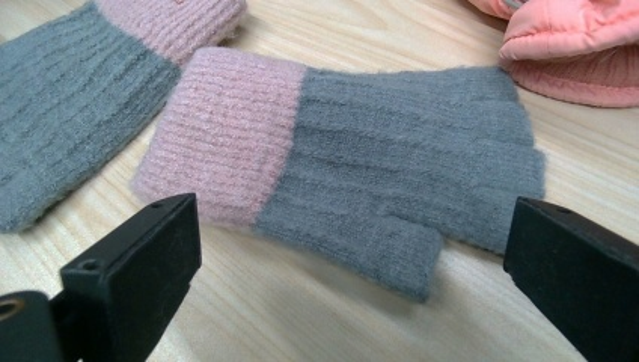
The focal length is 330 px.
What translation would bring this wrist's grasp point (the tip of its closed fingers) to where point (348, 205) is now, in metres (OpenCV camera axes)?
(0.002, 0.001, 0.010)

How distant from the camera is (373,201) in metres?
0.123

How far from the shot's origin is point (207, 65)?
13.7 cm

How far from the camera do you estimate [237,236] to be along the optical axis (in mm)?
129

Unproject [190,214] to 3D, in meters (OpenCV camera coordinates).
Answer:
(-0.033, 0.008, 0.083)

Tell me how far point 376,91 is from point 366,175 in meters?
0.038

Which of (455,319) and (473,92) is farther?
(473,92)

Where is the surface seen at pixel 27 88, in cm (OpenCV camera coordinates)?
(-15.0, -4.8, 16.8)

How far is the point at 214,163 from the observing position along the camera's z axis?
0.408 feet

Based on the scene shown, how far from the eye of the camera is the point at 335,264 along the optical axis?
0.400 ft

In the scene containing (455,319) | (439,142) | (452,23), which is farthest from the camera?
(452,23)

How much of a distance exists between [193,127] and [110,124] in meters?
0.059

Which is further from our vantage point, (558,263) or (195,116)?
(195,116)

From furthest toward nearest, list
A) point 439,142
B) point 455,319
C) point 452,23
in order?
1. point 452,23
2. point 439,142
3. point 455,319

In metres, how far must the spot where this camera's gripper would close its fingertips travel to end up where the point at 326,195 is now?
0.015

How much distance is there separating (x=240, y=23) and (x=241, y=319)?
6.29 inches

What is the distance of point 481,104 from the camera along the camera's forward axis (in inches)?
5.71

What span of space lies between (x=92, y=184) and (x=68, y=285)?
0.349 feet

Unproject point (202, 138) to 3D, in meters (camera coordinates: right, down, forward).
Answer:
(-0.045, -0.017, 0.126)

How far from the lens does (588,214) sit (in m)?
0.126

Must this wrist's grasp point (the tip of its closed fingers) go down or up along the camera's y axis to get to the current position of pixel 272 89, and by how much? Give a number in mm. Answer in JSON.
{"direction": "up", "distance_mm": 46}

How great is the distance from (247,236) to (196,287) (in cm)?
2.6

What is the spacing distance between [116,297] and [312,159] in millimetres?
85

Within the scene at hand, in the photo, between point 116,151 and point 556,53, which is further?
point 116,151

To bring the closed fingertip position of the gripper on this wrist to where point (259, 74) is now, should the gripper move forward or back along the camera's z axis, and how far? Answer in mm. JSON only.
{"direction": "forward", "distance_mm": 24}

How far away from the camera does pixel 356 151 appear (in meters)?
0.129

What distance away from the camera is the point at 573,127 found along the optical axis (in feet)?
0.475
